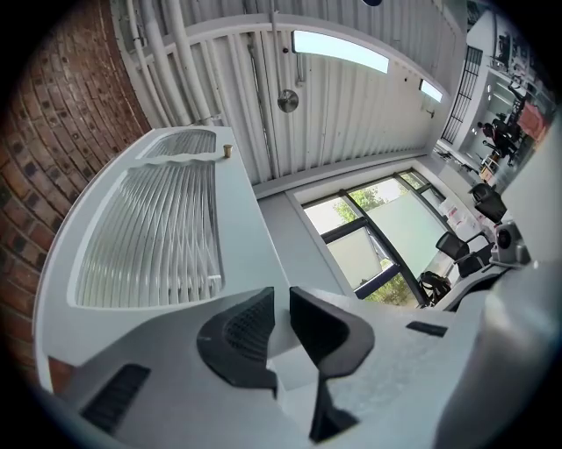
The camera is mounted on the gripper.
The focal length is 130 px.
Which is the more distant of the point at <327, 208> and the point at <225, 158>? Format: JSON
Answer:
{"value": "point at <327, 208>"}
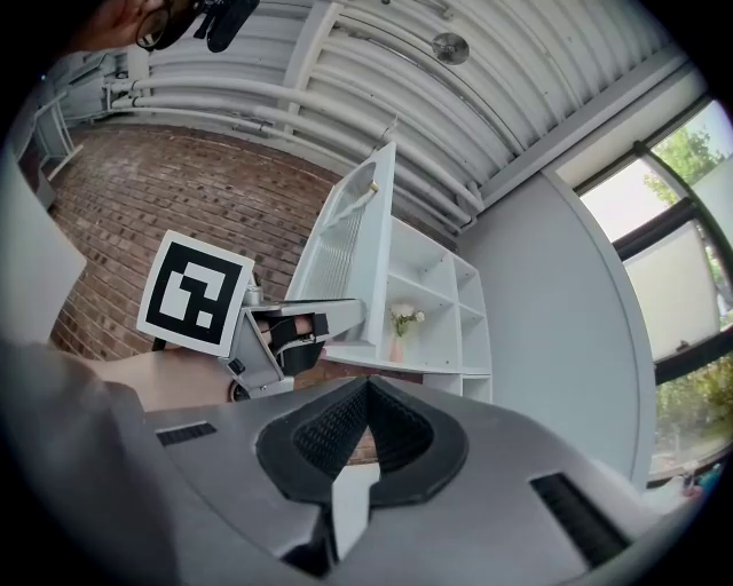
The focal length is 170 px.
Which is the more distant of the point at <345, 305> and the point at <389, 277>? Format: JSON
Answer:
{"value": "point at <389, 277>"}
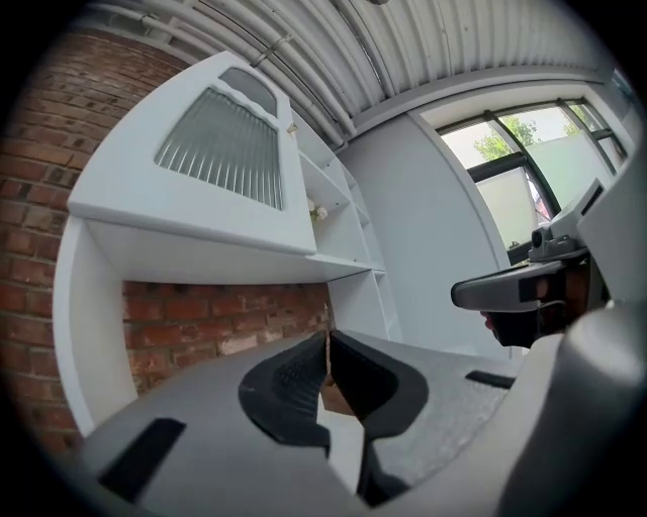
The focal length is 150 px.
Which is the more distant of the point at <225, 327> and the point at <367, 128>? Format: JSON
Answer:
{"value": "point at <367, 128>"}
